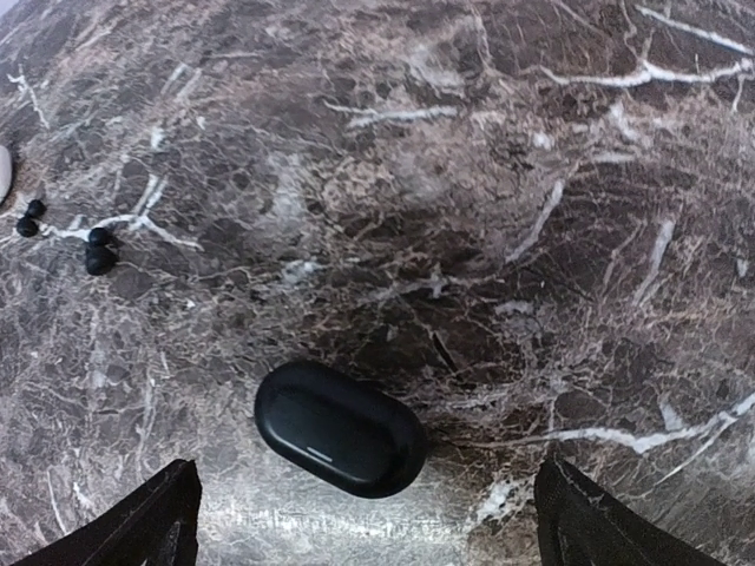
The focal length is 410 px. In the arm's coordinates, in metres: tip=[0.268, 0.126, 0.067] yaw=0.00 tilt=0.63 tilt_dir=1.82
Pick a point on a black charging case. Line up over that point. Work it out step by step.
Black charging case: at (355, 436)
Going straight down, the gripper lands at: (386, 455)
Gap right in the picture ~ -0.011 m
Gap up in the picture ~ 0.006 m
Picture right, in the arm's axes = (cos(yaw), sin(yaw)) = (cos(0.00), sin(0.00)) = (1.000, 0.000)
Picture up, in the arm's axes = (-sin(yaw), cos(yaw)) = (0.000, 1.000)
Move = gap right * picture right + gap up * picture up = -0.011 * (1.000, 0.000) + 0.006 * (0.000, 1.000) = (-0.011, 0.006) m
Target = tip + move = (0.268, 0.126) + (-0.011, 0.006) = (0.257, 0.132) m
Distance to move = sqrt((-0.011)**2 + 0.006**2) = 0.013 m
Lined up already (within 0.02 m)? 0.013 < 0.02, so yes
